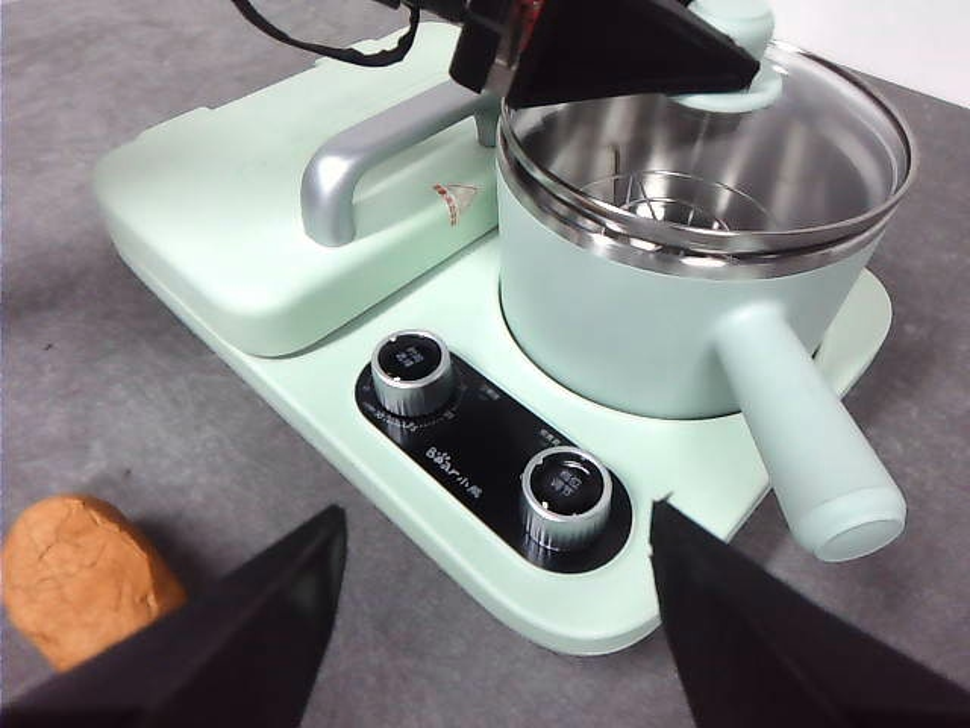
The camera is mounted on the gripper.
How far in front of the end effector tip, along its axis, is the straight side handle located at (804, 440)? Approx. 7.9 centimeters.
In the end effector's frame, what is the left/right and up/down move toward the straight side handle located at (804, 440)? Go 9.1 centimeters right and 2.5 centimeters down.
